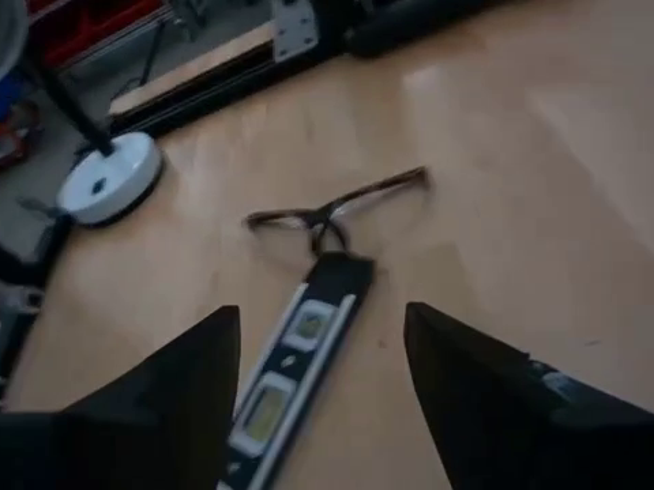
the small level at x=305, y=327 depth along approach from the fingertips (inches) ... 5.6
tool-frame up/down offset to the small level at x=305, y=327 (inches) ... 3.3 down
